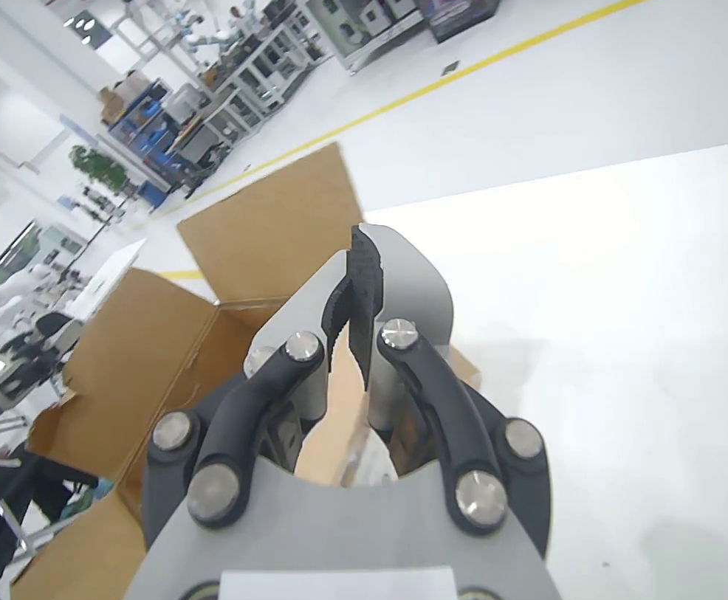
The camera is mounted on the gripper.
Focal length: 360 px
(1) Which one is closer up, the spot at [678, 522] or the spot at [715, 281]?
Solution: spot at [678, 522]
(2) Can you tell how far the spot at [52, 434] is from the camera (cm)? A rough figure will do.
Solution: 37
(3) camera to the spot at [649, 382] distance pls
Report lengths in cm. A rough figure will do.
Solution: 28
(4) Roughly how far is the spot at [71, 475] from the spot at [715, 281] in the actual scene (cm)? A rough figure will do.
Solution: 237
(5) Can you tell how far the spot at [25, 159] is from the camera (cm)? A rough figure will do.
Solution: 584
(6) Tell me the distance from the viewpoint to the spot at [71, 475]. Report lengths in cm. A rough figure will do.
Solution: 168
